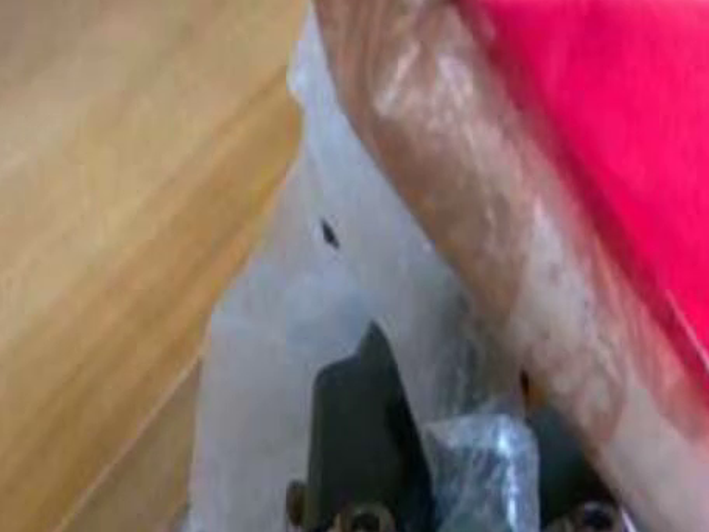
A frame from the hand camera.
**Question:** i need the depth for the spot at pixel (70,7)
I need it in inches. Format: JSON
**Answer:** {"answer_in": 15.4}

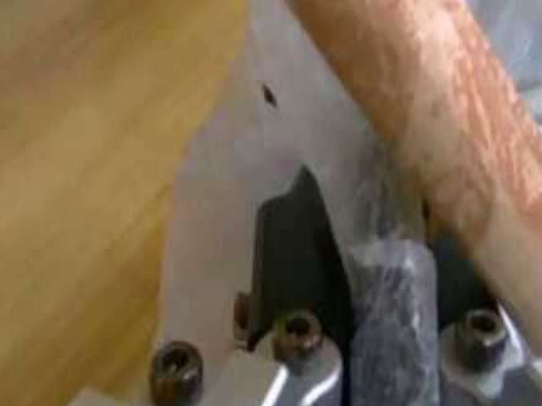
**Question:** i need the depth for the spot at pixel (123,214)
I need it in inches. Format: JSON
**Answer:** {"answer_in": 15.4}

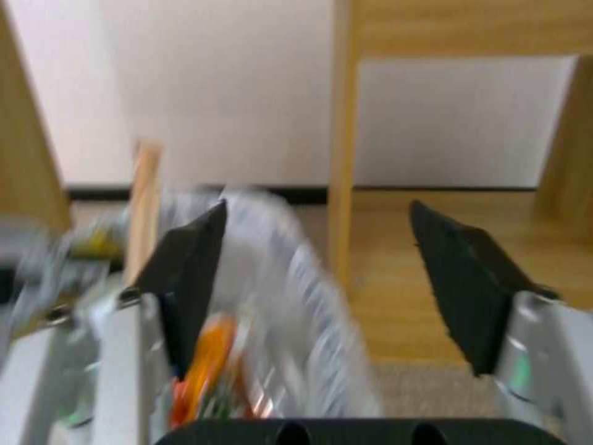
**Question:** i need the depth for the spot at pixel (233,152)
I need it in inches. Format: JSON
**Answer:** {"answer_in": 37.8}

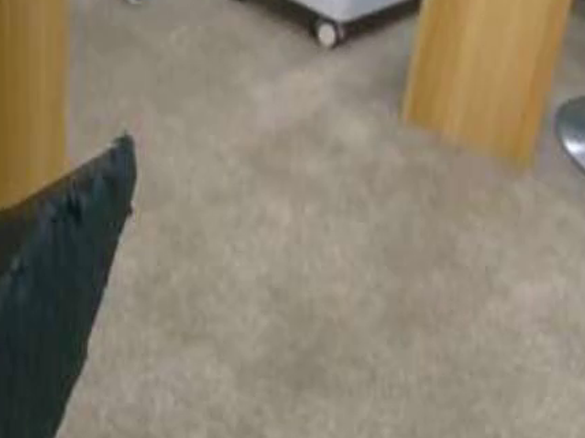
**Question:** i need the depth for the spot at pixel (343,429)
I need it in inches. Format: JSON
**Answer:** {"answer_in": 25.5}

